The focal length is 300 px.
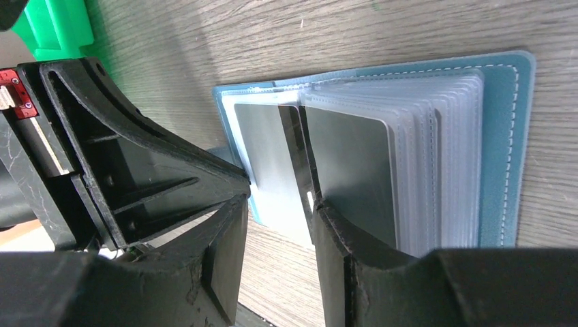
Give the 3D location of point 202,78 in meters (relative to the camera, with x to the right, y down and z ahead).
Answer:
(-0.055, -0.059, 0.194)

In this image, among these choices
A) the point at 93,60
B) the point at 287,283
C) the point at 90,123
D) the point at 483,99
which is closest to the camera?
the point at 483,99

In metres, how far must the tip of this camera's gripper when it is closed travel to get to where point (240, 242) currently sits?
0.032

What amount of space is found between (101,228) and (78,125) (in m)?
0.054

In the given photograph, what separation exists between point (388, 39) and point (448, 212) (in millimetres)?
69

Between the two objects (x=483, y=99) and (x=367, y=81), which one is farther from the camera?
(x=367, y=81)

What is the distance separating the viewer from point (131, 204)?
6.20 inches

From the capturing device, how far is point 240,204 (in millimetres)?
130

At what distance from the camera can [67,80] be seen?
127 mm

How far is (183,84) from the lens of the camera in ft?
0.690

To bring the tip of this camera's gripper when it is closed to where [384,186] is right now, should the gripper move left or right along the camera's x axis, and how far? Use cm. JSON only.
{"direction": "right", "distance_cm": 3.8}

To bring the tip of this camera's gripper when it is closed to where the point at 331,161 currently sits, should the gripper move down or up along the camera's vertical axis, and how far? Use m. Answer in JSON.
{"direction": "up", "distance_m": 0.021}

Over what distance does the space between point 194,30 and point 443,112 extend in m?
0.150

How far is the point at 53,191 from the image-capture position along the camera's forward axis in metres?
0.135

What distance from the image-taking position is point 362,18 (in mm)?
114

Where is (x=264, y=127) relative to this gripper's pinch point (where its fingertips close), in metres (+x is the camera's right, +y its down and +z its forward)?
(-0.009, -0.040, 0.010)

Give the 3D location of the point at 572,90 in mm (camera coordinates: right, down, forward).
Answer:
(85, -22, 86)

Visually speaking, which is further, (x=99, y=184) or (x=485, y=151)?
(x=99, y=184)

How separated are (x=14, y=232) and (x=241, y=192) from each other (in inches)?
17.85

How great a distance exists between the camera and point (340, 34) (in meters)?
0.123

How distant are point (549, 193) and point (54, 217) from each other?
20.4 cm

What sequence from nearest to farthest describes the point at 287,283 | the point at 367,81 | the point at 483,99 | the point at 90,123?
1. the point at 483,99
2. the point at 367,81
3. the point at 90,123
4. the point at 287,283

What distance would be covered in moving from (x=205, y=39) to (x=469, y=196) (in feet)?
0.525

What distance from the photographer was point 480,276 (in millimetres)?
32

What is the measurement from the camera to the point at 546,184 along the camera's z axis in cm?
10.0

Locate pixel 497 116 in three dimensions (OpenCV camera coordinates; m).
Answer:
(0.069, -0.016, 0.095)
